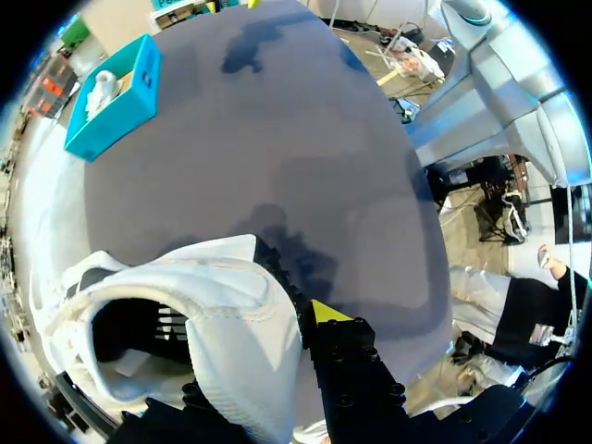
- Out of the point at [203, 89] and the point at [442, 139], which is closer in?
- Checking the point at [203, 89] against the point at [442, 139], the one with less depth is the point at [203, 89].
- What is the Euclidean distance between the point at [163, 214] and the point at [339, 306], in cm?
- The 3D distance between the point at [163, 214] and the point at [339, 306] comes to 43.8 centimetres.
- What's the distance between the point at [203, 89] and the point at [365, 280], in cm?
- In the real scene, the point at [203, 89] and the point at [365, 280] are separated by 63.4 centimetres, point to point.
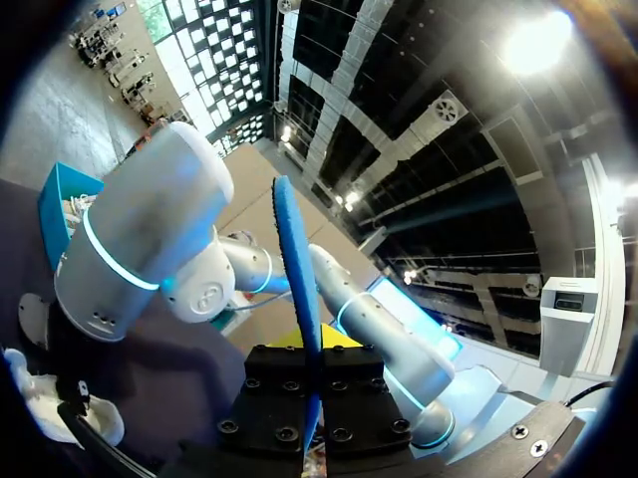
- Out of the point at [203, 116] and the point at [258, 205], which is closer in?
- Checking the point at [203, 116] against the point at [258, 205], the one with less depth is the point at [258, 205].
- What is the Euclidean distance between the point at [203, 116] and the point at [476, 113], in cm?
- The 3D distance between the point at [203, 116] and the point at [476, 113] comes to 781.3 centimetres.
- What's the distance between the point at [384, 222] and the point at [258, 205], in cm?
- In the real scene, the point at [384, 222] and the point at [258, 205] are separated by 556.1 centimetres, point to point.
